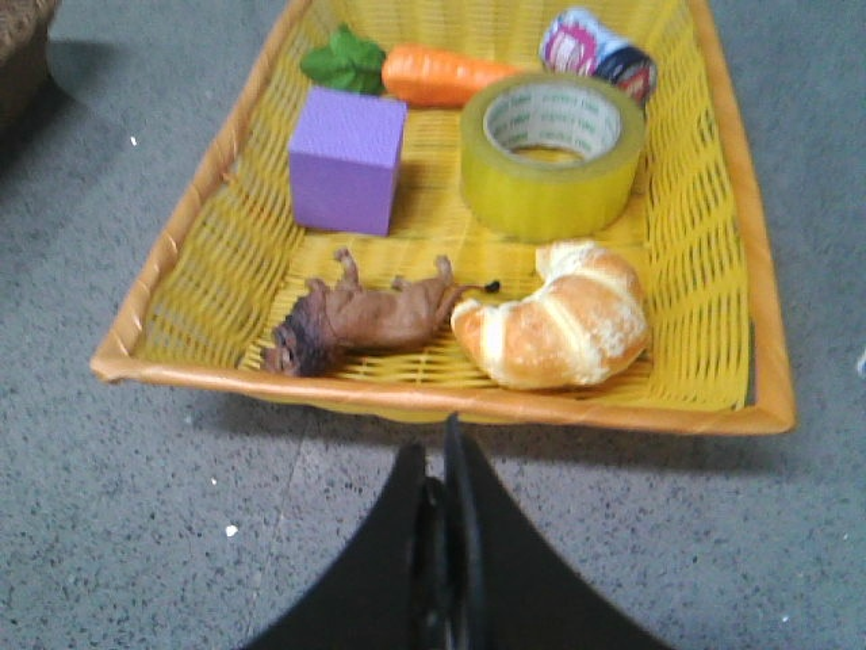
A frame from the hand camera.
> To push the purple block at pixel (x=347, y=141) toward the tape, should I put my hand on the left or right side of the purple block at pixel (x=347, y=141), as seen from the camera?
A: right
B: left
B
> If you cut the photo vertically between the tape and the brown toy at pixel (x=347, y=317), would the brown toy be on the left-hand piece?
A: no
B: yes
B
